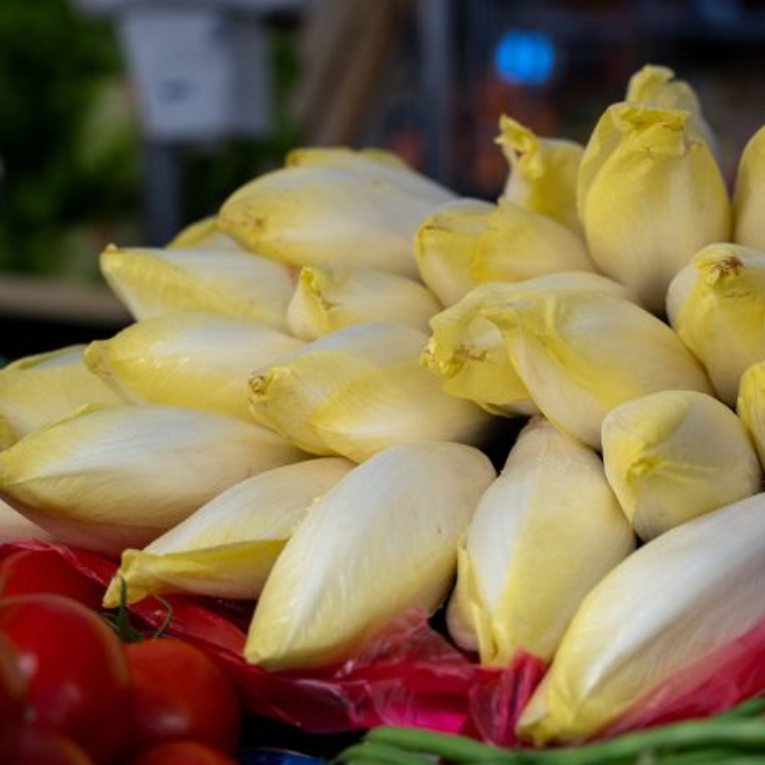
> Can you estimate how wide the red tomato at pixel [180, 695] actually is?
It's about 6 centimetres across.
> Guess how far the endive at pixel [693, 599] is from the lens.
That's 77 centimetres.
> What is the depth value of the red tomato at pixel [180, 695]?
Around 78 centimetres.
